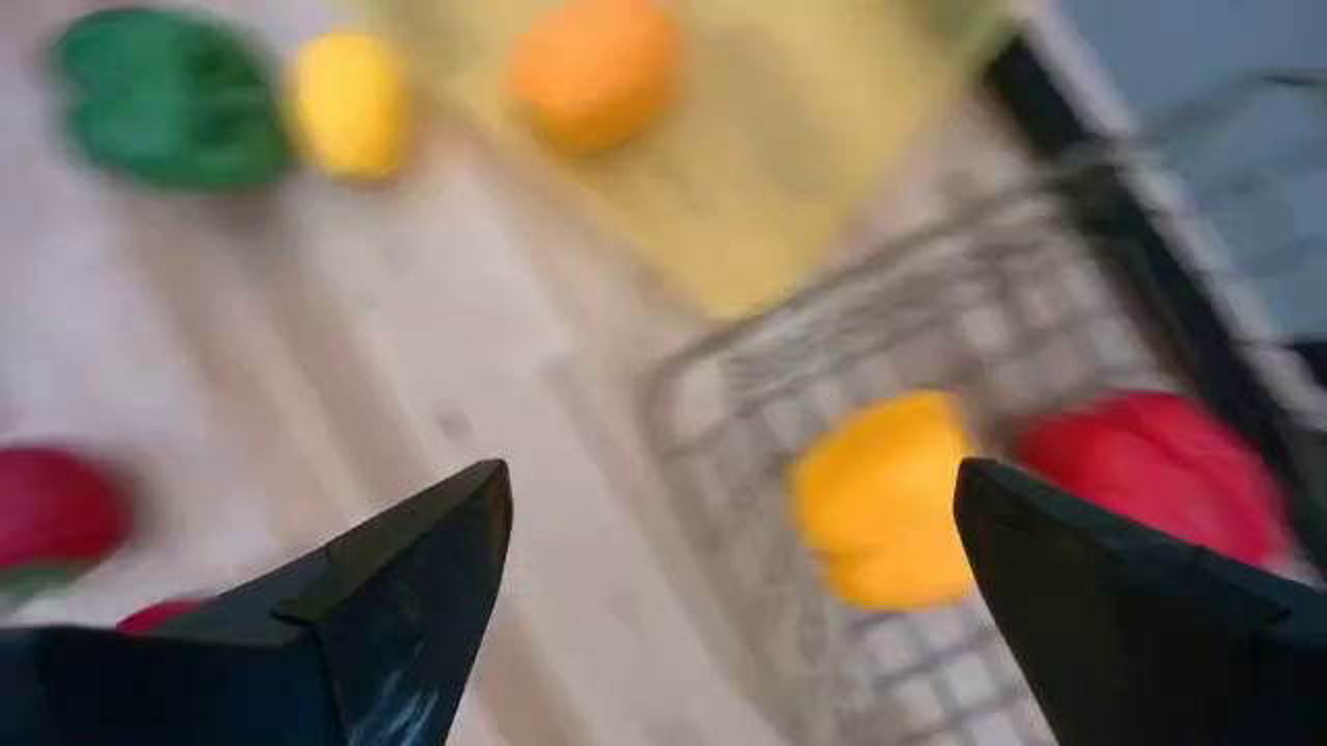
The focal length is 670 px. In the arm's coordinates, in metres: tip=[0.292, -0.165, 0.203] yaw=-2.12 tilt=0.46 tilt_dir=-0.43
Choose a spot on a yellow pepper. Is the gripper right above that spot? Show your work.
Yellow pepper: at (882, 498)
Where the gripper would land: (723, 463)
Gap right in the picture ≈ 0.058 m
Gap up in the picture ≈ -0.011 m
Picture right, in the arm's axes = (cos(yaw), sin(yaw)) = (cos(-2.12), sin(-2.12)) = (-0.522, -0.853)
Picture up, in the arm's axes = (-sin(yaw), cos(yaw)) = (0.853, -0.522)
Move = gap right × picture right + gap up × picture up = 0.058 × (-0.522, -0.853) + (-0.011) × (0.853, -0.522) = (-0.040, -0.044) m
Goal = tip + move = (0.292, -0.165) + (-0.040, -0.044) = (0.252, -0.209) m
Distance to move = √((-0.040)² + (-0.044)²) = 0.059 m
Lined up (within 0.02 m)? 0.059 ≥ 0.02, so no
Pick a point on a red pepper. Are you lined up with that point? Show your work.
Red pepper: at (1151, 467)
Where the gripper would land: (723, 463)
Gap right in the picture ≈ 0.152 m
Gap up in the picture ≈ 0.001 m
Picture right, in the arm's axes = (cos(yaw), sin(yaw)) = (cos(-2.12), sin(-2.12)) = (-0.522, -0.853)
Picture up, in the arm's axes = (-sin(yaw), cos(yaw)) = (0.853, -0.522)
Move = gap right × picture right + gap up × picture up = 0.152 × (-0.522, -0.853) + 0.001 × (0.853, -0.522) = (-0.078, -0.130) m
Goal = tip + move = (0.292, -0.165) + (-0.078, -0.130) = (0.214, -0.295) m
Distance to move = √((-0.078)² + (-0.130)²) = 0.152 m
Lined up (within 0.02 m)? 0.152 ≥ 0.02, so no
